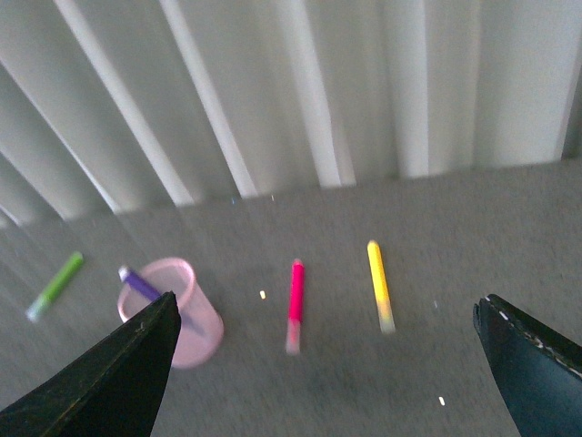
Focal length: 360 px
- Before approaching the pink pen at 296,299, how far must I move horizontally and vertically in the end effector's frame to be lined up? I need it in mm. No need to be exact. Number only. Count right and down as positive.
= [-2, 241]
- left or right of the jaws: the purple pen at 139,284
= left
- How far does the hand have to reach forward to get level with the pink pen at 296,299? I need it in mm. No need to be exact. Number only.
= 269
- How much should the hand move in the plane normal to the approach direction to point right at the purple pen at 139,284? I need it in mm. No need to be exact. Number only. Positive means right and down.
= [-175, 186]
